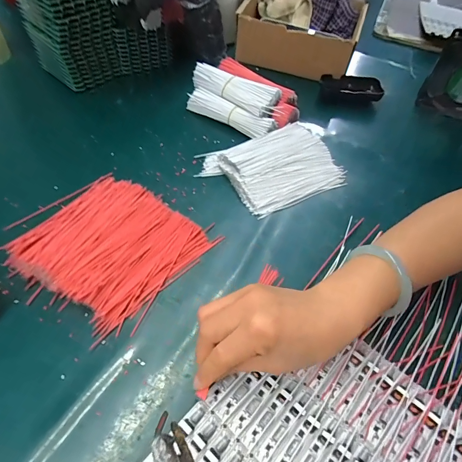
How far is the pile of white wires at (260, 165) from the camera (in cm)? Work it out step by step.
Opposite edges: (196, 176), (317, 136)
True size ~ 18.1 cm
Size in pixels = sqrt((317 - 196)**2 + (176 - 136)**2) = 127 px
Focal length ~ 330 px
Distance = focal length * true size / size in pixels = 330 * 18.1 / 127 = 47.0 cm
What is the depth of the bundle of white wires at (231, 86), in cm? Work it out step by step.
Opposite edges: (192, 75), (276, 105)
True size ~ 14.3 cm
Size in pixels = sqrt((276 - 192)**2 + (105 - 75)**2) = 89 px
Distance = focal length * true size / size in pixels = 330 * 14.3 / 89 = 53.0 cm
